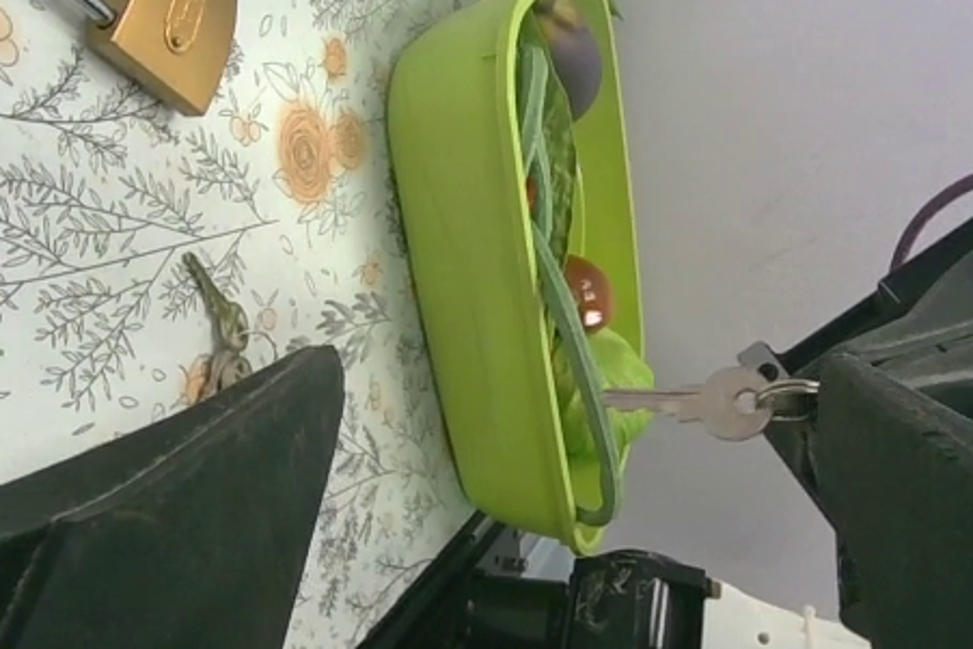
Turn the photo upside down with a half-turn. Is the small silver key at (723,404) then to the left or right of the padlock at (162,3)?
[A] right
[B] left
B
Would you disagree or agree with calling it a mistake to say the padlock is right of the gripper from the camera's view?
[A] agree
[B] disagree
A
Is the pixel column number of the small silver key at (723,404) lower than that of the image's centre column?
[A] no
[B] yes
A
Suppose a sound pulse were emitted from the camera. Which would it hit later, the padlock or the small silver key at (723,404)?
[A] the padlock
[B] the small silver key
A
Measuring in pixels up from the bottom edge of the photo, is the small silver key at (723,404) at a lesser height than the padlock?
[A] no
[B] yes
B
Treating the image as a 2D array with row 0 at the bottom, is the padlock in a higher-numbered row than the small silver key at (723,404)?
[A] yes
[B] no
A
